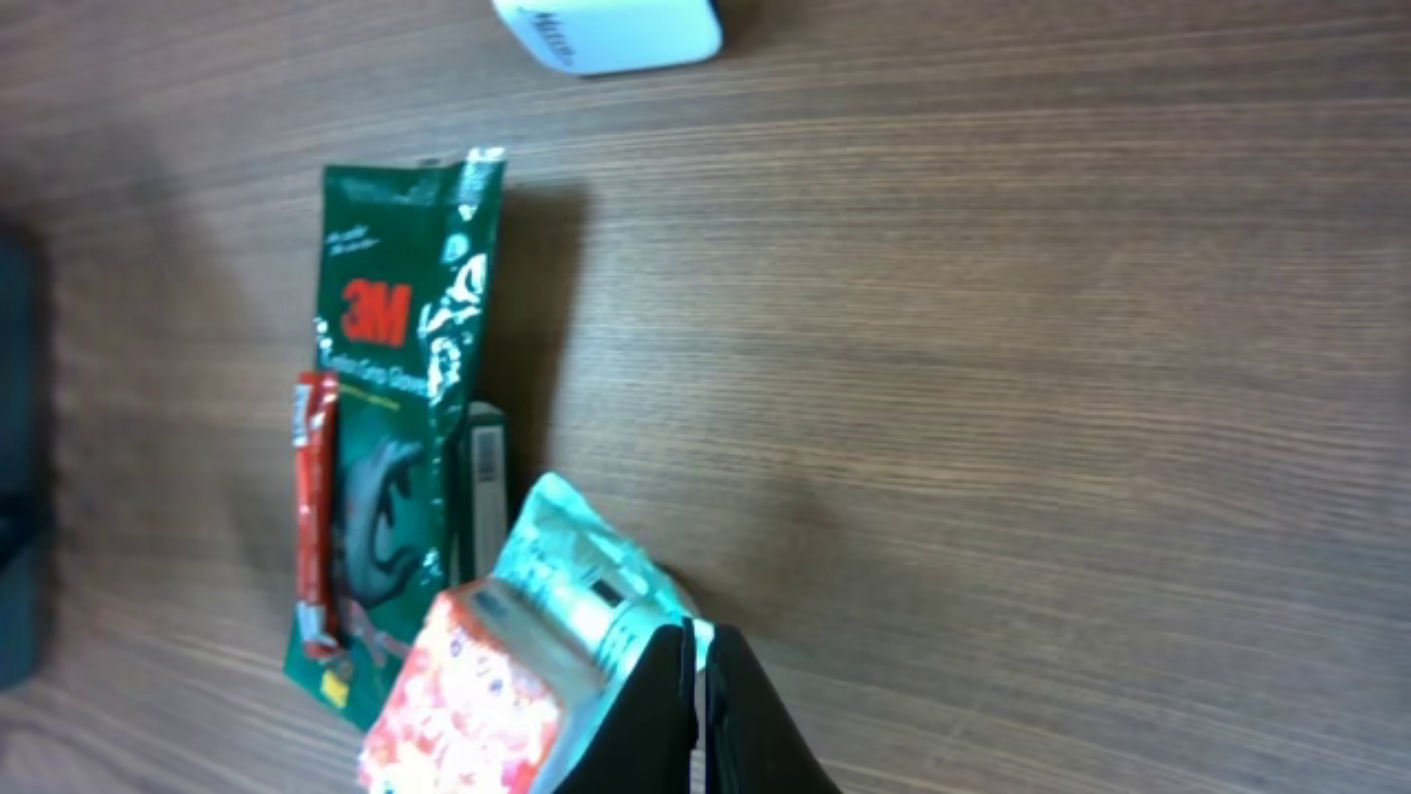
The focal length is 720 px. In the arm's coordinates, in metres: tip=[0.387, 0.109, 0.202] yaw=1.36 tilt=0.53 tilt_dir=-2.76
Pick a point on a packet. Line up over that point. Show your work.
Packet: at (408, 217)
Going straight down, the gripper lands at: (861, 484)
Gap right in the image ~ -0.210 m
Gap up in the image ~ 0.122 m
Image right, in the arm's axes = (cos(yaw), sin(yaw)) = (cos(1.36), sin(1.36)) = (0.209, 0.978)
Image up, in the arm's axes = (-sin(yaw), cos(yaw)) = (-0.978, 0.209)
Move = gap right * image right + gap up * image up = -0.210 * (0.209, 0.978) + 0.122 * (-0.978, 0.209) = (-0.163, -0.180) m
Goal = tip + move = (0.387, 0.109) + (-0.163, -0.180) = (0.224, -0.071) m
Length of the move = sqrt((-0.163)**2 + (-0.180)**2) = 0.243 m
Lined up already (within 0.02 m)? 0.243 >= 0.02, so no
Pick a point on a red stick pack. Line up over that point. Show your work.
Red stick pack: at (316, 389)
Going straight down, the gripper lands at: (861, 484)
Gap right in the image ~ -0.276 m
Gap up in the image ~ 0.040 m
Image right, in the arm's axes = (cos(yaw), sin(yaw)) = (cos(1.36), sin(1.36)) = (0.209, 0.978)
Image up, in the arm's axes = (-sin(yaw), cos(yaw)) = (-0.978, 0.209)
Move = gap right * image right + gap up * image up = -0.276 * (0.209, 0.978) + 0.040 * (-0.978, 0.209) = (-0.097, -0.262) m
Goal = tip + move = (0.387, 0.109) + (-0.097, -0.262) = (0.290, -0.153) m
Length of the move = sqrt((-0.097)**2 + (-0.262)**2) = 0.279 m
Lined up already (within 0.02 m)? 0.279 >= 0.02, so no
